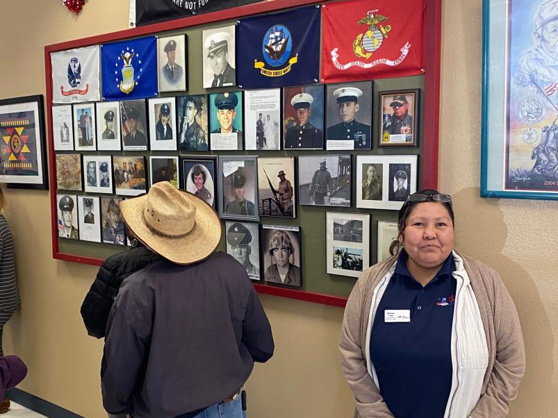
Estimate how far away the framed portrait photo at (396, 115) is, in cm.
234.8
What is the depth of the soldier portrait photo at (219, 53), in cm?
290.2
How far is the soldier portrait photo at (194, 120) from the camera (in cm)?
305.7
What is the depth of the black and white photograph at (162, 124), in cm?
318.9
